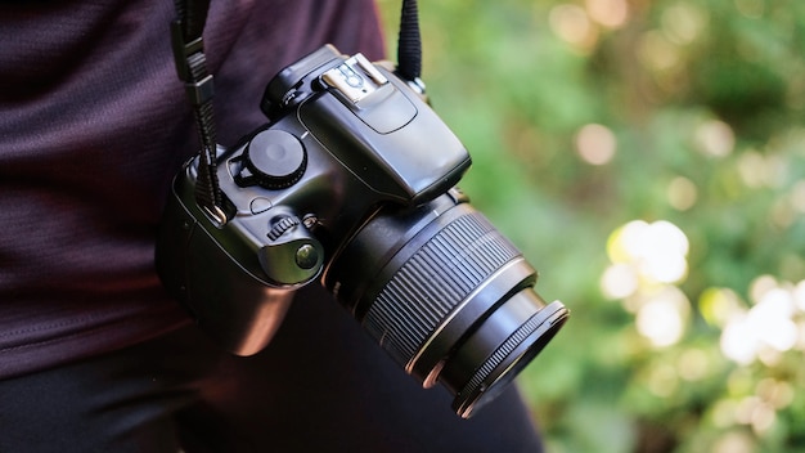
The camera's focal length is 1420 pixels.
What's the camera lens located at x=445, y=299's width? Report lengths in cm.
About 7.5 centimeters.
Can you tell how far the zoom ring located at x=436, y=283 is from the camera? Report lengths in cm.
About 49.2 centimeters.
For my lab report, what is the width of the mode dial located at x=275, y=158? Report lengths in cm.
About 2.1 centimeters.
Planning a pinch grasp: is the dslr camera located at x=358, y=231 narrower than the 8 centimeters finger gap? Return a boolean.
False
